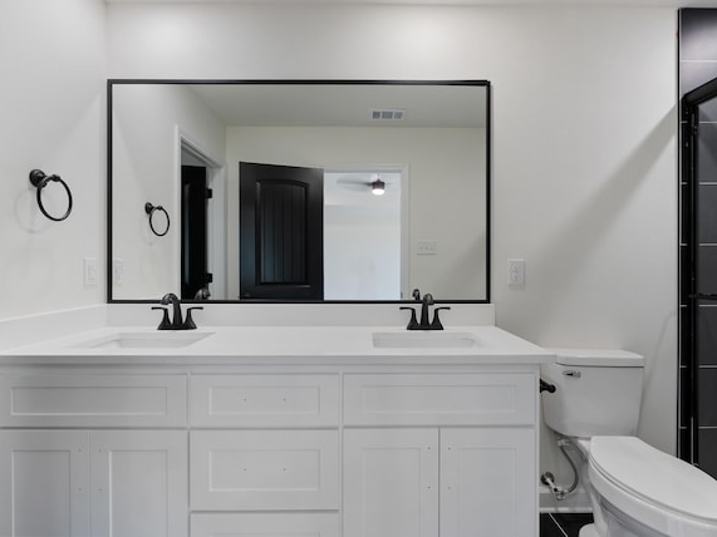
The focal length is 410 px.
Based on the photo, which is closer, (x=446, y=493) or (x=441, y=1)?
(x=446, y=493)

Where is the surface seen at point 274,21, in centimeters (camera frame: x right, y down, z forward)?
(-38, -113, 187)

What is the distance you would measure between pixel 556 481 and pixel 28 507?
2.05 metres

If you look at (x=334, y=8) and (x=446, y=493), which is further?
(x=334, y=8)

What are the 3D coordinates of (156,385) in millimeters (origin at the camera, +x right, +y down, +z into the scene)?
(-640, 372, 1308)

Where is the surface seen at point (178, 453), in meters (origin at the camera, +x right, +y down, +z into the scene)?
(-0.57, 0.59, 1.30)

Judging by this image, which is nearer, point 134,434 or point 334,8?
point 134,434

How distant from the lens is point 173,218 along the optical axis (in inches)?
74.3

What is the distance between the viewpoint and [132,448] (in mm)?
1307

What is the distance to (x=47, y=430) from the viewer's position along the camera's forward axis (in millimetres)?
1306

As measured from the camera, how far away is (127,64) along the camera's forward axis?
1872 millimetres

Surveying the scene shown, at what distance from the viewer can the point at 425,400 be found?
132cm

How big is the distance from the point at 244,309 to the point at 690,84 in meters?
2.29

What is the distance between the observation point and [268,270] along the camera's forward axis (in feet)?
6.15

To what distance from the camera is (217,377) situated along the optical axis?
1313 mm

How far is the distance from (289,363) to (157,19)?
1678 mm

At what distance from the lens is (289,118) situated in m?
1.87

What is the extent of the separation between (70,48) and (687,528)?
2.63 metres

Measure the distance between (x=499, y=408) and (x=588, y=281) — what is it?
91cm

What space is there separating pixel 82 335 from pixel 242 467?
87 cm

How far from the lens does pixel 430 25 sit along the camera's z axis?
6.11 ft
